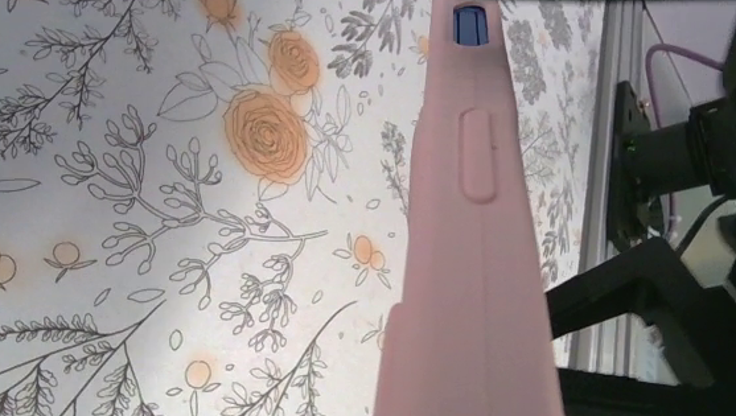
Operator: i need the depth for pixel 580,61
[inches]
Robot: 20.4 inches
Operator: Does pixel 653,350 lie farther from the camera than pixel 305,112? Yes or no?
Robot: Yes
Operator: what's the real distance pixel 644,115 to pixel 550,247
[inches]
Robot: 11.6 inches
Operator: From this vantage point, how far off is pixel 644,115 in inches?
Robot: 23.5 inches
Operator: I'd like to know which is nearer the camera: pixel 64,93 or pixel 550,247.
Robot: Pixel 64,93
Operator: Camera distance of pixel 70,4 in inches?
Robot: 7.7 inches
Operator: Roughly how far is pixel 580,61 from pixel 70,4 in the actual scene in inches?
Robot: 17.4 inches
